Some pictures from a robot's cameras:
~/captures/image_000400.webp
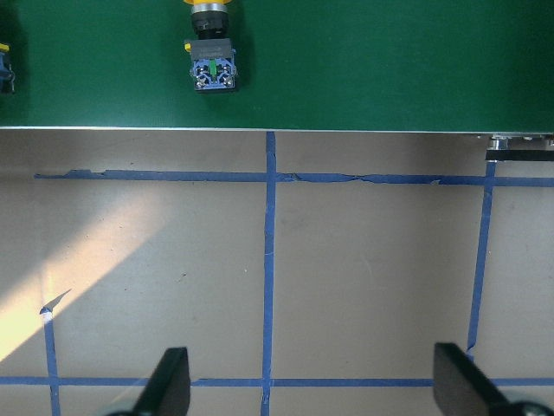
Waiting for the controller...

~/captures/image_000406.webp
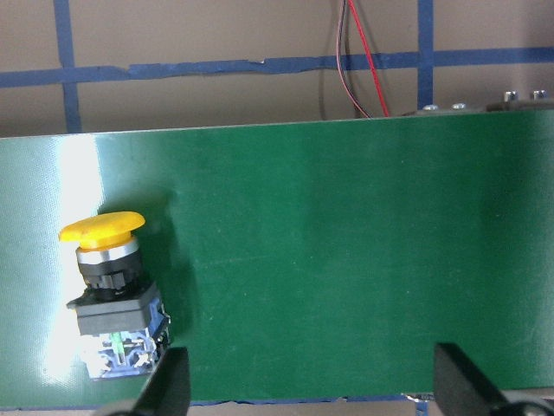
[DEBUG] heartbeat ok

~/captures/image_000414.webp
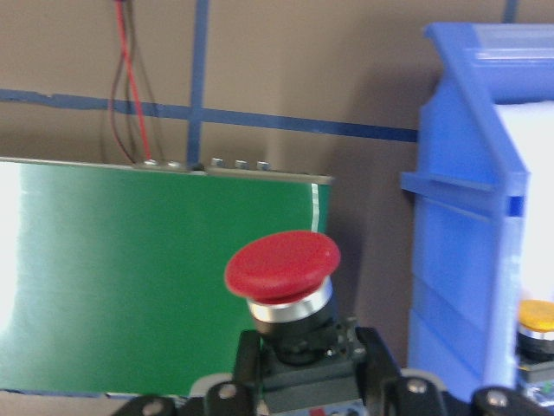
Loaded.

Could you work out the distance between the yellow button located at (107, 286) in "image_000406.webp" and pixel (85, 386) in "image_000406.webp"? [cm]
7.2

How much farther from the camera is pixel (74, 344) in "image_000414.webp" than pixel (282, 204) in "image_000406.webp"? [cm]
4.6

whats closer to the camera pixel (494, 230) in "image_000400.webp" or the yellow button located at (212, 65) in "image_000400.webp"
yellow button located at (212, 65) in "image_000400.webp"

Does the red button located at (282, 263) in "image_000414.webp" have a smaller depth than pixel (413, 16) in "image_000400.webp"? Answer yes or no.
Yes

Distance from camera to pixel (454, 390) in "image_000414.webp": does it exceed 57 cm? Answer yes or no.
No

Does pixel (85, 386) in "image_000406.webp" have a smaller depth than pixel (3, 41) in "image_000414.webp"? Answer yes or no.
Yes

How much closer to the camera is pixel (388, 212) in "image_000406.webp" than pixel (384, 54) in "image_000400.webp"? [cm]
13.2

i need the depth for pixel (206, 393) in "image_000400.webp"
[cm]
46.8

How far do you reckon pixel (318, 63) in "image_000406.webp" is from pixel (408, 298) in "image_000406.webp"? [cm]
15.7

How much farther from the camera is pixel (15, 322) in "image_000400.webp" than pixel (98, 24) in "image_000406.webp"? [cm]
18.7

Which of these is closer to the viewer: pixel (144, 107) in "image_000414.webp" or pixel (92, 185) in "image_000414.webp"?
pixel (92, 185) in "image_000414.webp"

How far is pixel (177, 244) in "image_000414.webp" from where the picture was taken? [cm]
25.1

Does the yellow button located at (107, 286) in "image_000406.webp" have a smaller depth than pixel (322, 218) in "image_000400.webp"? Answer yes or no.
Yes

